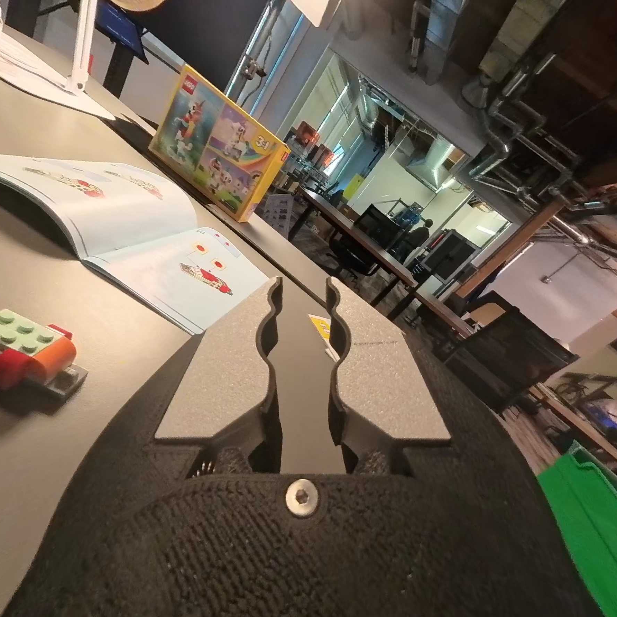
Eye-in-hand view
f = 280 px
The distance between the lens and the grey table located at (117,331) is 0.168 m.
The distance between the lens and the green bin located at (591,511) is 0.203 m.
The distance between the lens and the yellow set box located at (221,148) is 0.435 m.
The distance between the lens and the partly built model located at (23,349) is 0.112 m.
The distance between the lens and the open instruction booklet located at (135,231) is 0.242 m.
